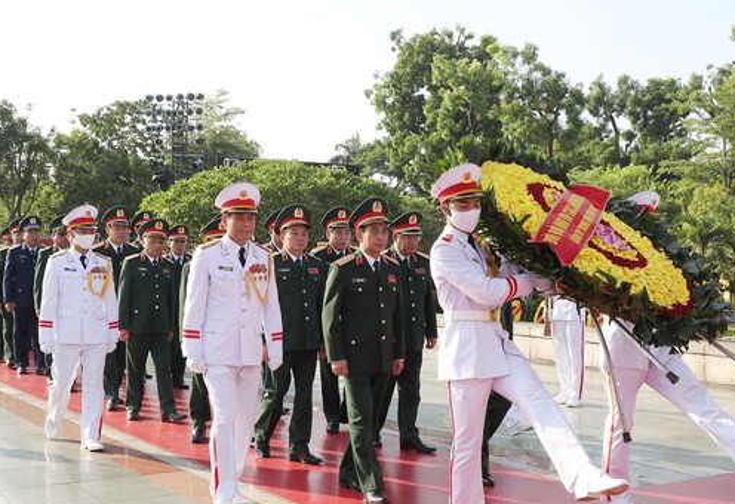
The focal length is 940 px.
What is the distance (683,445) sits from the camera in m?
7.88

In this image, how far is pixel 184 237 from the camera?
408 inches

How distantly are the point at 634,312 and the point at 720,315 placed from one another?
61cm

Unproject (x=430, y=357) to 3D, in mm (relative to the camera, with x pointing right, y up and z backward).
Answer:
(1055, -1774, -15666)

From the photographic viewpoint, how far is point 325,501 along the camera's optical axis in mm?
5948

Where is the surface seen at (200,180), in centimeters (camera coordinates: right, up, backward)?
(-472, 204, -2664)

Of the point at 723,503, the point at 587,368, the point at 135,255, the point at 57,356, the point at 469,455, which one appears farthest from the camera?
the point at 587,368

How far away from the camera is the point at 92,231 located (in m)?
7.89

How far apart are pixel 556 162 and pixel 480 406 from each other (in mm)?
1570

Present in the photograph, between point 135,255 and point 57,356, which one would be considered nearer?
point 57,356

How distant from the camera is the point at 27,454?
24.1ft

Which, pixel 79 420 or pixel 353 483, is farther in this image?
pixel 79 420

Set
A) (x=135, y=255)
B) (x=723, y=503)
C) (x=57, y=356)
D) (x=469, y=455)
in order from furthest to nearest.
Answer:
(x=135, y=255) > (x=57, y=356) > (x=723, y=503) > (x=469, y=455)

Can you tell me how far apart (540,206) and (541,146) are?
39919mm

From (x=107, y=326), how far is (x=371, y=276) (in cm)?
274

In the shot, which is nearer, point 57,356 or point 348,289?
point 348,289

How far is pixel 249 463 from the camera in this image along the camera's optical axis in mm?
7097

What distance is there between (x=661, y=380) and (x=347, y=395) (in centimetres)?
192

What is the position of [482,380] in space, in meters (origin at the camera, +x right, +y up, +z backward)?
(0.60, -0.67, -4.91)

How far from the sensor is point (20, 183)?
4003 cm

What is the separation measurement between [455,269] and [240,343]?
1634 millimetres

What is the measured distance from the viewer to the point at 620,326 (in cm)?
494

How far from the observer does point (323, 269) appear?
8205mm
